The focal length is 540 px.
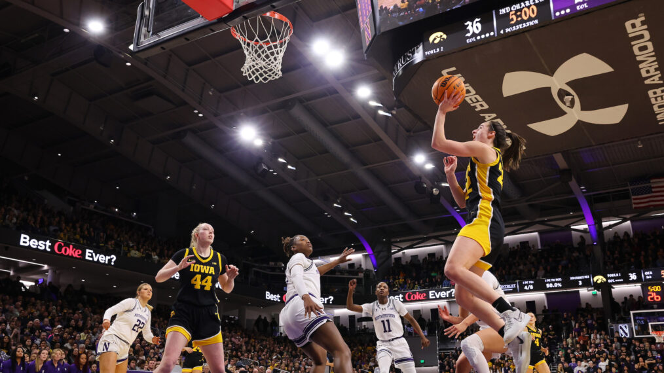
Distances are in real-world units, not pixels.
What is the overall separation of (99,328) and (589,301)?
2810 centimetres

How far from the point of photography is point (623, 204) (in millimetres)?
31000

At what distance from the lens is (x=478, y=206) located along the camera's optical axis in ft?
16.3

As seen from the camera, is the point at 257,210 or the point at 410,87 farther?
the point at 257,210

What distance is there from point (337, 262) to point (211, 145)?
22026mm

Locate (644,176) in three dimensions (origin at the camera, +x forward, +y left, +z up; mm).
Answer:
(27547, -16004, 521)

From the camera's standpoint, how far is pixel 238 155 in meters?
28.3

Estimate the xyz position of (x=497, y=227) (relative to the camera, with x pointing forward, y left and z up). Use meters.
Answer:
(4.86, -1.50, -0.37)

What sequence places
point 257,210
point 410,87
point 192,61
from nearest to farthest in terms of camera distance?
point 410,87 < point 192,61 < point 257,210

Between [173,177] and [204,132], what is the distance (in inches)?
172

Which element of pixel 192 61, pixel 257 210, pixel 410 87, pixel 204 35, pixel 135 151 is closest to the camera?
pixel 204 35

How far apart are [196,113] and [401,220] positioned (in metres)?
15.9

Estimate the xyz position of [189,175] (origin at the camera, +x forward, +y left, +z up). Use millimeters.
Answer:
(30641, 8125, 654)

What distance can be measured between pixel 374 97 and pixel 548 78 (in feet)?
35.2

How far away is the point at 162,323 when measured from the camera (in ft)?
84.1

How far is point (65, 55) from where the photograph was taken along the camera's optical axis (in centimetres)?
2055

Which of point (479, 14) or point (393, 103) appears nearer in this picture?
point (479, 14)

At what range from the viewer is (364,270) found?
38.1 meters

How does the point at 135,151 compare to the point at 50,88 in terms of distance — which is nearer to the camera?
the point at 50,88

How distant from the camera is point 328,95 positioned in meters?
22.7

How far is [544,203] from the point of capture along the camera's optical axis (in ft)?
103

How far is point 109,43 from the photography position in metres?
18.8

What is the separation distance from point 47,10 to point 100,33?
1764 mm
